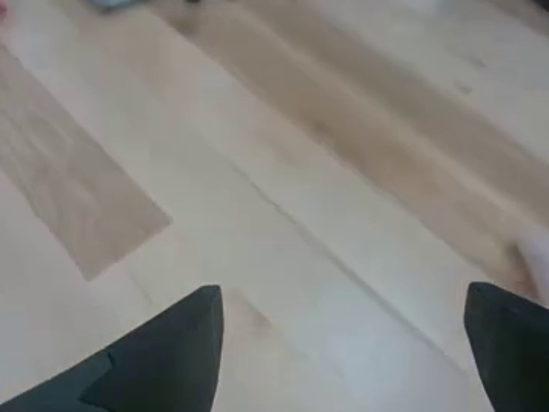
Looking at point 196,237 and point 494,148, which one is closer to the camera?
point 196,237

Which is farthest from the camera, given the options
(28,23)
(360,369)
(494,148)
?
(28,23)

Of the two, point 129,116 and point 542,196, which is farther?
point 129,116

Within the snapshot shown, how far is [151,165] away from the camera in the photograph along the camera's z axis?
10.48 inches

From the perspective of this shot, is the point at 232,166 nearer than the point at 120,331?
No

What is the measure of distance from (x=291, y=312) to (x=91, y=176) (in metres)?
0.127

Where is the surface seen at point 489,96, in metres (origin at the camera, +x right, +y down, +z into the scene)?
(0.128, -0.065, 0.291)

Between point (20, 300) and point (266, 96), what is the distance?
16.5cm

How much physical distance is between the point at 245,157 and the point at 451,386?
0.489ft

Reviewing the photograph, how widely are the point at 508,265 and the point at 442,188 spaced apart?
0.051 metres

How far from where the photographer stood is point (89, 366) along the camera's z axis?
70 millimetres

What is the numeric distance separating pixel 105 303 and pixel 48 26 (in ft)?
0.668

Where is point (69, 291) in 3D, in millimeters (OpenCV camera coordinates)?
(-91, 38, 227)

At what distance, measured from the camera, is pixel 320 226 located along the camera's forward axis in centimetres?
24.3

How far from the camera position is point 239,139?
0.275 m

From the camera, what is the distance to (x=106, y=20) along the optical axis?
13.07 inches

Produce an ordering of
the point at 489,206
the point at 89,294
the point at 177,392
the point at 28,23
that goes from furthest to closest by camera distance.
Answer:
the point at 28,23, the point at 489,206, the point at 89,294, the point at 177,392

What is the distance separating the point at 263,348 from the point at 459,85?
19.5 centimetres

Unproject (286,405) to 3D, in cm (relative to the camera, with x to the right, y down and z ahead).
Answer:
(0.5, 7.9, 19.8)

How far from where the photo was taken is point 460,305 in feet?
0.719

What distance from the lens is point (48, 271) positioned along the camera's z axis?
233mm

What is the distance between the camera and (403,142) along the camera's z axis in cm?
27.2

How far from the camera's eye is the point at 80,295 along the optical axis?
226 mm
